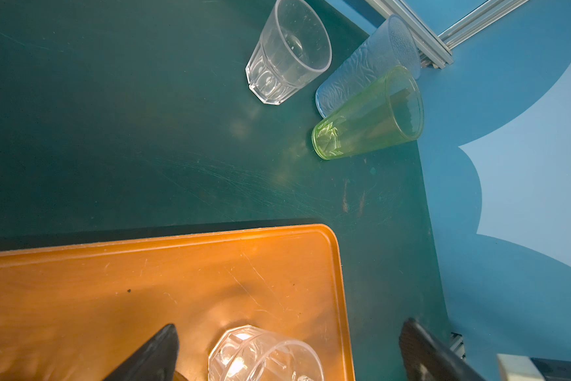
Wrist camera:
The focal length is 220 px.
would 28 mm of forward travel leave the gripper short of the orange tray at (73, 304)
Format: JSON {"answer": true}
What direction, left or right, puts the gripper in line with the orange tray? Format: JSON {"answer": "left"}
